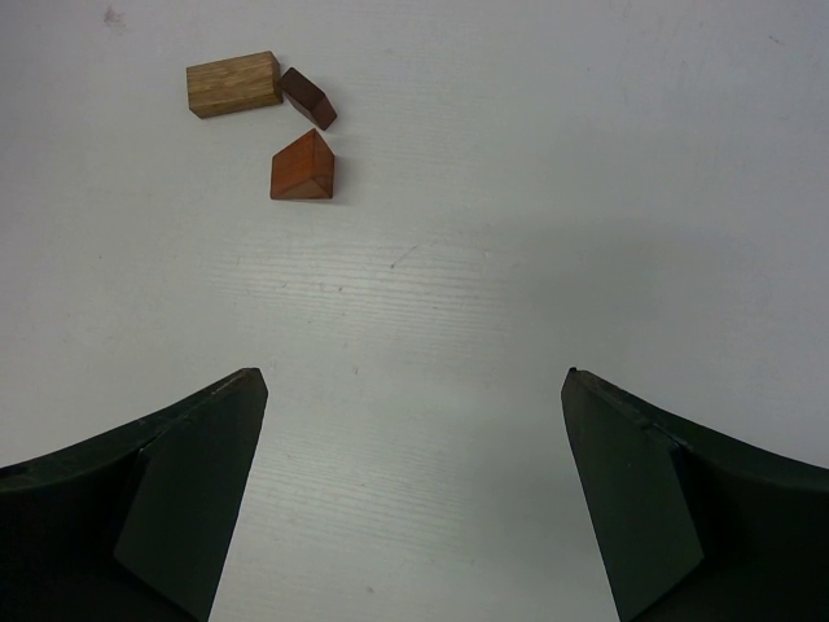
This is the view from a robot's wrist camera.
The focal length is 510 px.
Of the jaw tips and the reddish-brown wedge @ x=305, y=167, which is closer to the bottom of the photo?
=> The jaw tips are closer to the bottom edge than the reddish-brown wedge @ x=305, y=167.
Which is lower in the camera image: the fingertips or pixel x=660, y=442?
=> In the camera image, pixel x=660, y=442 appears lower than the fingertips.
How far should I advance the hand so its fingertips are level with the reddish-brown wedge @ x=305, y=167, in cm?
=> The reddish-brown wedge @ x=305, y=167 is 17.3 centimetres ahead.
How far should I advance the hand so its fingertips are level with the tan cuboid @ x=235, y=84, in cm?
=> The tan cuboid @ x=235, y=84 is 23.8 centimetres ahead.
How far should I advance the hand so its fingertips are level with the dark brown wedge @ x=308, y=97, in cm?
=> The dark brown wedge @ x=308, y=97 is 21.0 centimetres ahead.
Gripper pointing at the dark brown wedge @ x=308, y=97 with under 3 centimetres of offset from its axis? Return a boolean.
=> false
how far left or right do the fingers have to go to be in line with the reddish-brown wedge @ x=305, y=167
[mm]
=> Roughly 62 millimetres left.
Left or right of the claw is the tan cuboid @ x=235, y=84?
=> Left!
